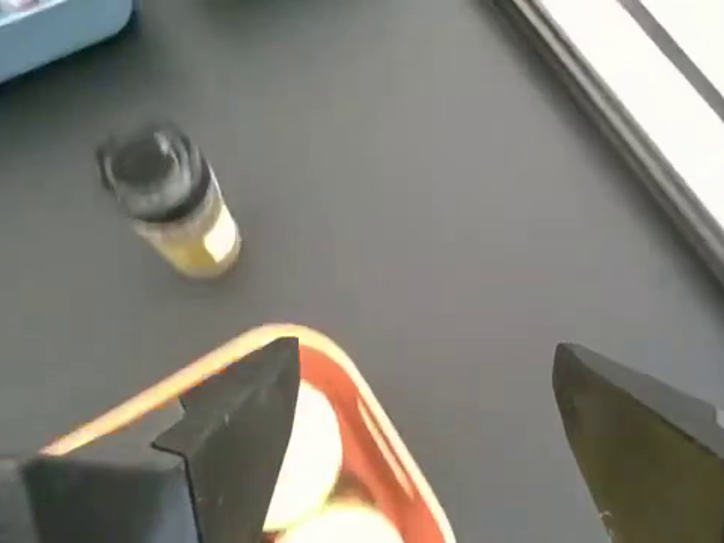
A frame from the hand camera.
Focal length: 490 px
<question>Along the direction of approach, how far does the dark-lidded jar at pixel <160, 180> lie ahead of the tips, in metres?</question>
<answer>Approximately 0.11 m</answer>
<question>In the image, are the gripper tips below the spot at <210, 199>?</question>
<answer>Yes</answer>
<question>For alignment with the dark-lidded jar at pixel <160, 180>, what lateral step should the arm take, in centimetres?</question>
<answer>10 cm left</answer>
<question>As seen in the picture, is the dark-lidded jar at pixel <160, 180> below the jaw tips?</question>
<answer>No</answer>
